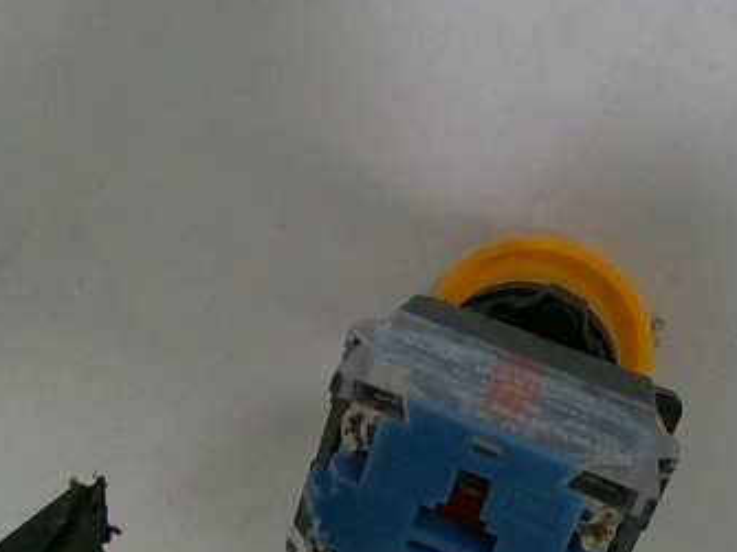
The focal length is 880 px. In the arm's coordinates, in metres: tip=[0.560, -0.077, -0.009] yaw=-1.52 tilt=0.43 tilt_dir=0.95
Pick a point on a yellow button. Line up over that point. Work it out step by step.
Yellow button: at (482, 504)
Spot straight below the gripper: (452, 491)
Offset right in the image ≈ 0.005 m
Offset up in the image ≈ 0.006 m
Image right, in the arm's axes = (cos(yaw), sin(yaw)) = (cos(-1.52), sin(-1.52)) = (0.051, -0.999)
Image up, in the arm's axes = (-sin(yaw), cos(yaw)) = (0.999, 0.051)
Move = offset right × image right + offset up × image up = 0.005 × (0.051, -0.999) + 0.006 × (0.999, 0.051) = (0.006, -0.005) m
Goal = tip + move = (0.560, -0.077) + (0.006, -0.005) = (0.566, -0.082) m
Distance to move = √(0.006² + (-0.005)²) = 0.008 m
Already lined up (within 0.02 m)? 0.008 < 0.02, so yes
